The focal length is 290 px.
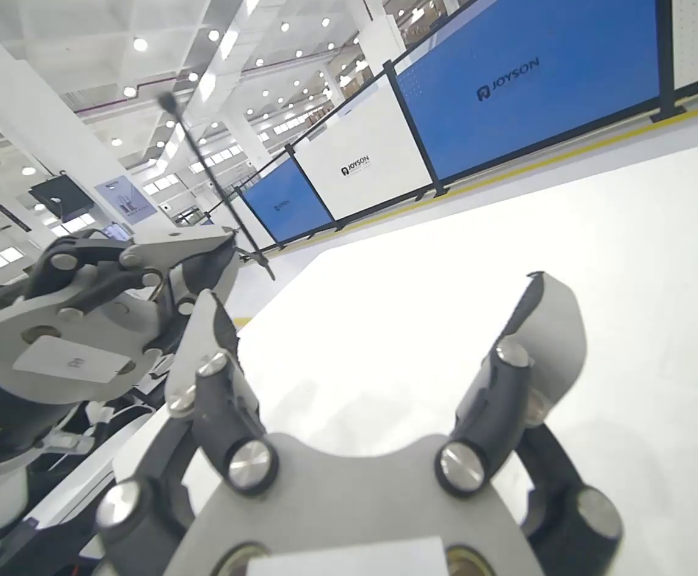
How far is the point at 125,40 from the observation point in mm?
4952

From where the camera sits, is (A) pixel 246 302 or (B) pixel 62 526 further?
(A) pixel 246 302

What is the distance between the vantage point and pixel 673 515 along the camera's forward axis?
0.119 m

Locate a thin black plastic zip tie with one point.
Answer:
(215,177)

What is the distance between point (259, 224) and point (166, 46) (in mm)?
4710

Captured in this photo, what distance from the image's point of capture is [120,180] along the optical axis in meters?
4.552

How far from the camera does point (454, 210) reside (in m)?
2.014

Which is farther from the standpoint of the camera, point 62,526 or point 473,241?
point 62,526

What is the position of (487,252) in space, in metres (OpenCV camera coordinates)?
(0.184, -0.048, 0.348)

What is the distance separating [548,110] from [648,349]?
226.3cm

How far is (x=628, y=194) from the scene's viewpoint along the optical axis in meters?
0.281

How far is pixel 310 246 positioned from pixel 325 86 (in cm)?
607.7

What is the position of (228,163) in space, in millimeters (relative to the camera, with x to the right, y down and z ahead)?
(-2823, -2998, 6577)

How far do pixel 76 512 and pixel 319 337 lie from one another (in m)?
1.492

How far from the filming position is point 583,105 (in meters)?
1.595

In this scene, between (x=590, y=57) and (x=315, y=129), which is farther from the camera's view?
(x=315, y=129)

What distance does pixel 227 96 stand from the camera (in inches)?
246.42

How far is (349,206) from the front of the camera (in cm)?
306.1
